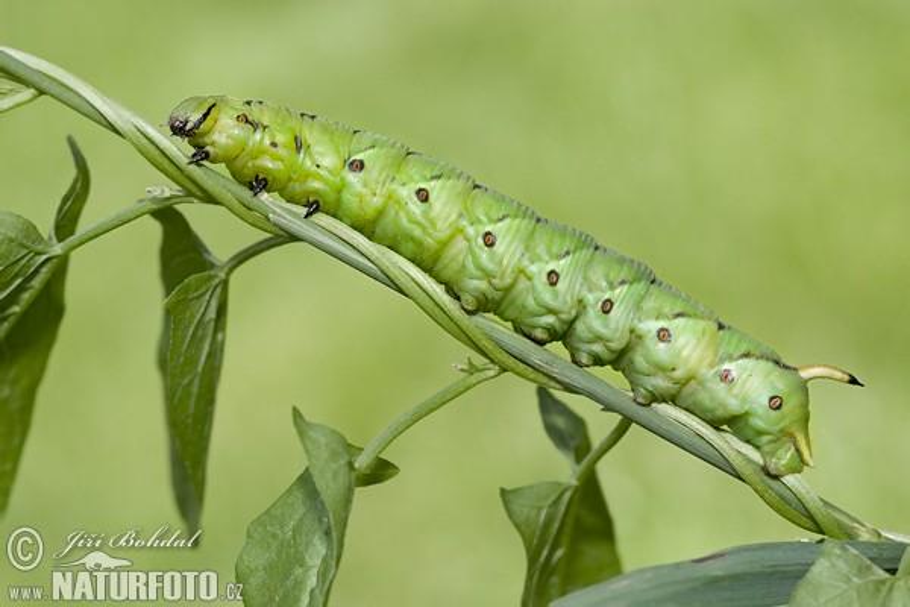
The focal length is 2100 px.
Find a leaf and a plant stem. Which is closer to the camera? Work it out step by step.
Leaf: pixel (190, 354), depth ≈ 26.2 cm
Plant stem: pixel (422, 413), depth ≈ 23.8 cm
Depths: 23.8 < 26.2
Answer: plant stem
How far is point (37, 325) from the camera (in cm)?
27.8
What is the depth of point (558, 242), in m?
0.27
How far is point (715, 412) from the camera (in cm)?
26.5
